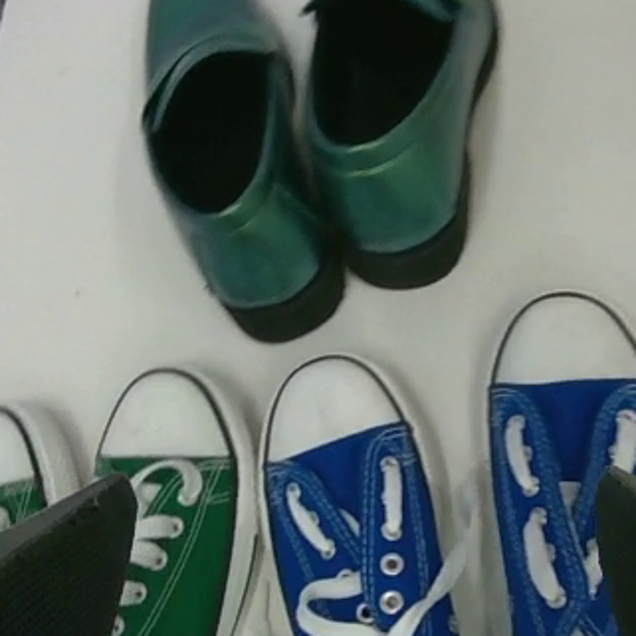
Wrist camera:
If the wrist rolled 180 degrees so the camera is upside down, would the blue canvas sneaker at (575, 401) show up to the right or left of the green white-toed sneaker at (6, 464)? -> left
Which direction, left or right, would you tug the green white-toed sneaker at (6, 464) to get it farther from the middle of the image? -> left
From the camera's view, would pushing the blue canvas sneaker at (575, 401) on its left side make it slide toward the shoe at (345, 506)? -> no
